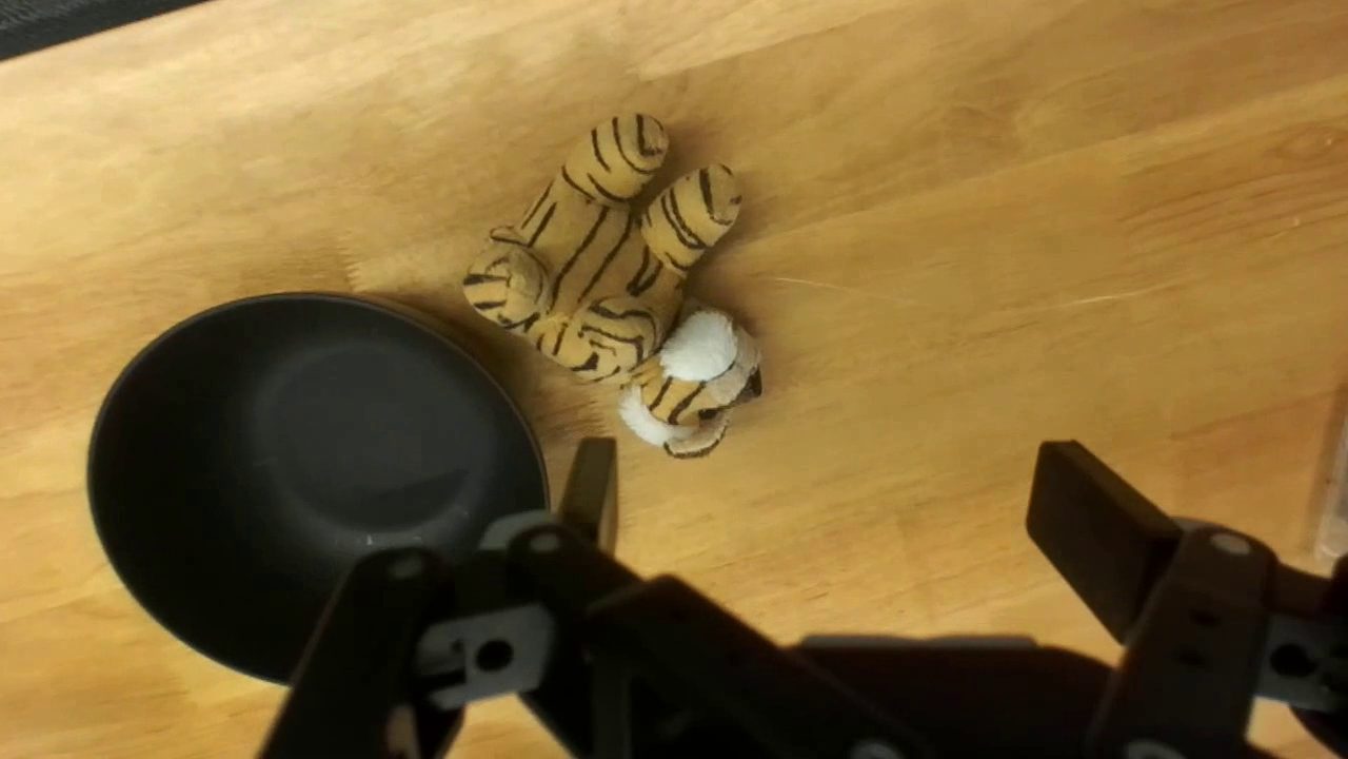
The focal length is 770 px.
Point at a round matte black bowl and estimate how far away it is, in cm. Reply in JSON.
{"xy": [311, 439], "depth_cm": 35.3}
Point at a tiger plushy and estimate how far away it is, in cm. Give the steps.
Position in the image: (577, 275)
Endpoints: (541, 193), (759, 361)
Size in the image = sqrt((759 - 541)^2 + (361 - 193)^2) = 275 px
Actual size: about 10.5 cm
Distance from the camera = focal length * actual size / size in the image = 770 * 10.5 / 275 = 29.4 cm
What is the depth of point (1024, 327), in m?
0.363
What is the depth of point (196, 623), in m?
0.320
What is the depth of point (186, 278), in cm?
33.3
